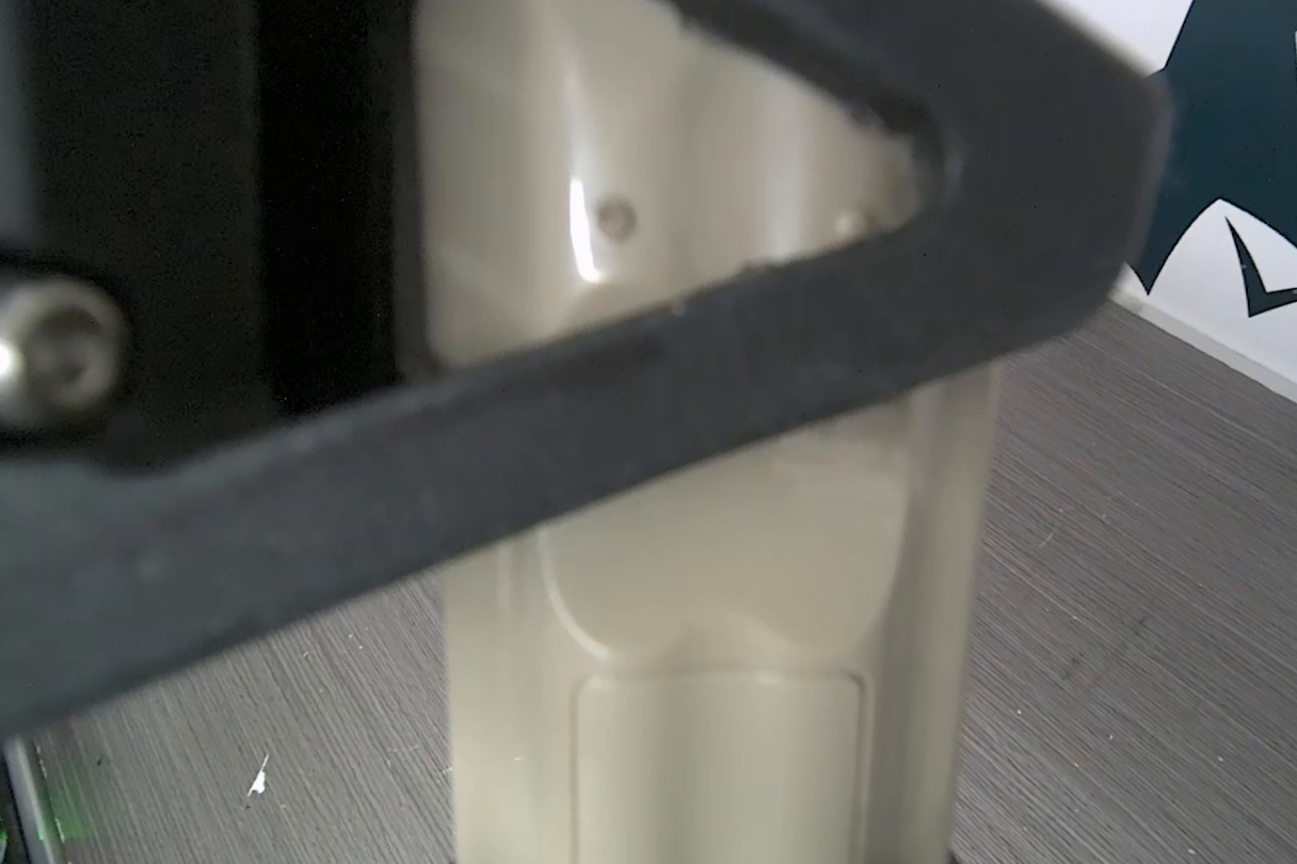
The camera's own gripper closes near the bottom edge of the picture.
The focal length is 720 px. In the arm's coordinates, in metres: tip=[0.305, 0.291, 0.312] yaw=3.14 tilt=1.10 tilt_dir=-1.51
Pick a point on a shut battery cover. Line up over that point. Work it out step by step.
Shut battery cover: pixel (716, 803)
Where the gripper would land: (690, 862)
Gap right in the picture ≈ 0.007 m
Gap up in the picture ≈ -0.002 m
Picture right, in the arm's axes = (cos(yaw), sin(yaw)) = (cos(3.14), sin(3.14)) = (-1.000, 0.002)
Picture up, in the arm's axes = (-sin(yaw), cos(yaw)) = (-0.002, -1.000)
Move = gap right · picture right + gap up · picture up = 0.007 · (-1.000, 0.002) + (-0.002) · (-0.002, -1.000) = (-0.007, 0.002) m
New position = tip + move = (0.305, 0.291) + (-0.007, 0.002) = (0.298, 0.293) m
Distance to move = √((-0.007)² + 0.002²) = 0.007 m
Lined up to begin with (within 0.02 m)? 0.007 < 0.02, so yes
